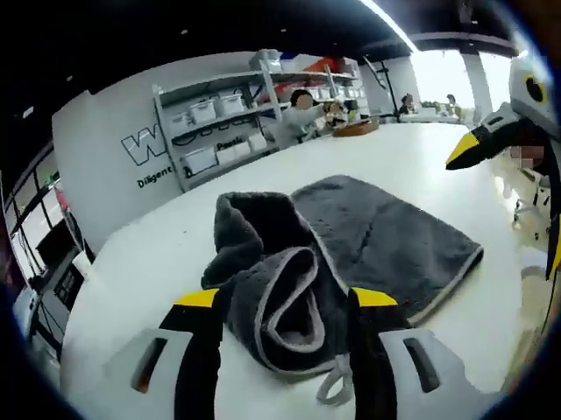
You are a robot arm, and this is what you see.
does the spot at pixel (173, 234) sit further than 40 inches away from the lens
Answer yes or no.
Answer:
no
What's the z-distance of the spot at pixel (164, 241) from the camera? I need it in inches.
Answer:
14.3
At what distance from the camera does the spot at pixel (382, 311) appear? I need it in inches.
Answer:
3.1
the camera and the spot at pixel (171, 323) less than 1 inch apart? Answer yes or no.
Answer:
no
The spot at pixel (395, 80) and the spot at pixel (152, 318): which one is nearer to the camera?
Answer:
spot at pixel (152, 318)
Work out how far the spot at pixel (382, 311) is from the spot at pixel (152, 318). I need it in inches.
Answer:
10.6
